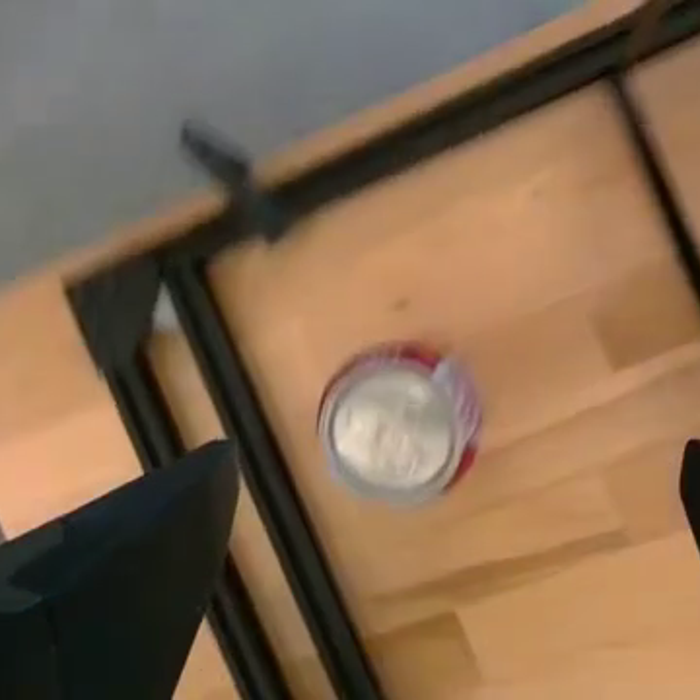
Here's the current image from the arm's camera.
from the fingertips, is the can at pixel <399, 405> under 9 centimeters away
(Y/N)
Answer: N
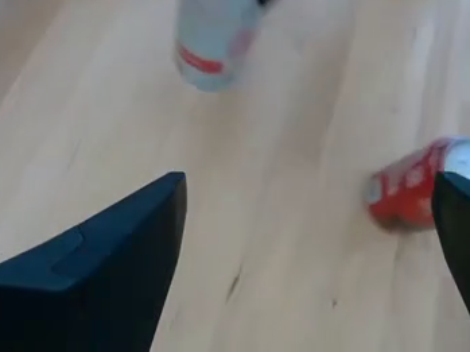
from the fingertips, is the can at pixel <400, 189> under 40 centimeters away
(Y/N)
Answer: Y
